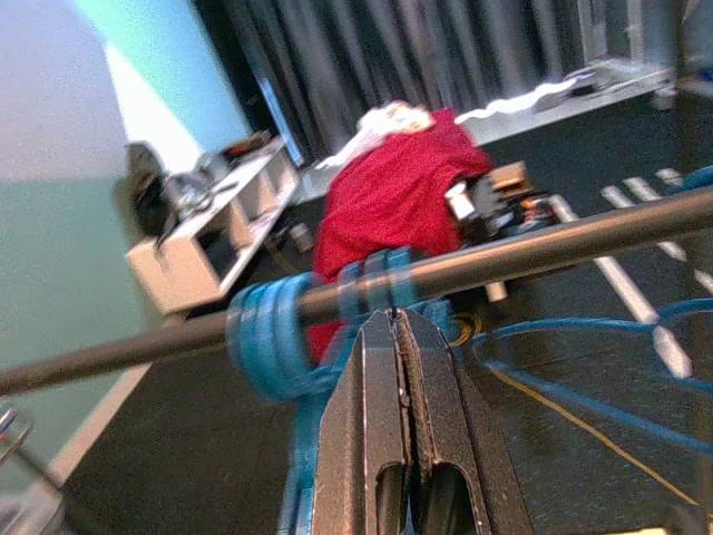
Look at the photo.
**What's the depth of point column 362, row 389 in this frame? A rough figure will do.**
It's 8 cm away.

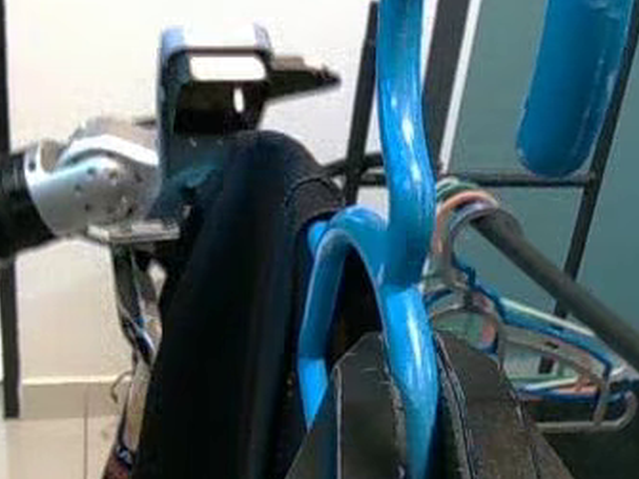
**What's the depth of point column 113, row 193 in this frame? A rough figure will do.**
It's 39 cm away.

